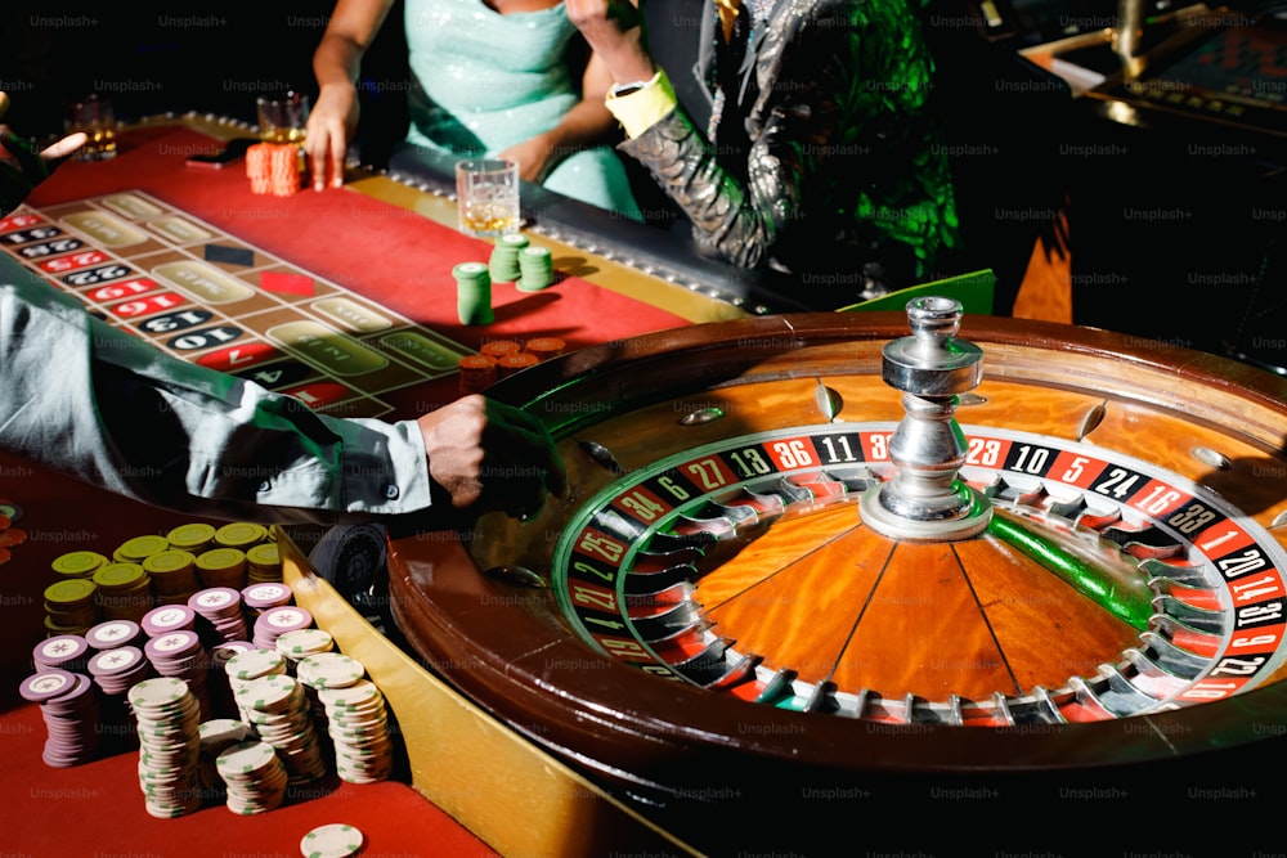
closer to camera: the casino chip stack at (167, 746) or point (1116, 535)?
The casino chip stack at (167, 746) is in front.
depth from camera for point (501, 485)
113.3 cm, roughly.
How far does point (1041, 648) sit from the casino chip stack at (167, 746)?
It comes to 48.5 cm.
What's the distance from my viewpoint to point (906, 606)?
The camera is 113.7 cm from point (906, 606).
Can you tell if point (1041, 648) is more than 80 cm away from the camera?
yep
